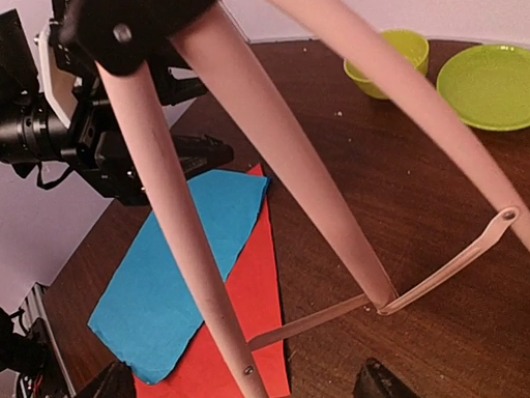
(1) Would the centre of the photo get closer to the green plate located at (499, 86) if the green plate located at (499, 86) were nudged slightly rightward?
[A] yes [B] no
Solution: B
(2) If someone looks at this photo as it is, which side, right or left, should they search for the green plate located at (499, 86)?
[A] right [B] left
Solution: A
